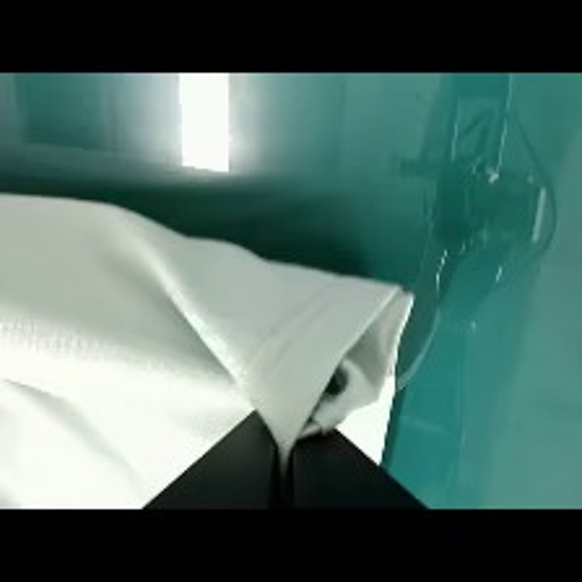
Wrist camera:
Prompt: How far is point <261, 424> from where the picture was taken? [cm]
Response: 14.1 cm.

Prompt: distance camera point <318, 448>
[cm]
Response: 12.8 cm.

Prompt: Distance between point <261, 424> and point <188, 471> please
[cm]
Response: 2.8 cm.

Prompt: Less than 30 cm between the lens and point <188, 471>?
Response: Yes.

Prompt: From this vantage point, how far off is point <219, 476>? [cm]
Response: 11.5 cm.

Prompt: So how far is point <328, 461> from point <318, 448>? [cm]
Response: 0.7 cm.

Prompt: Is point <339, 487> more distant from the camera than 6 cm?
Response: Yes.

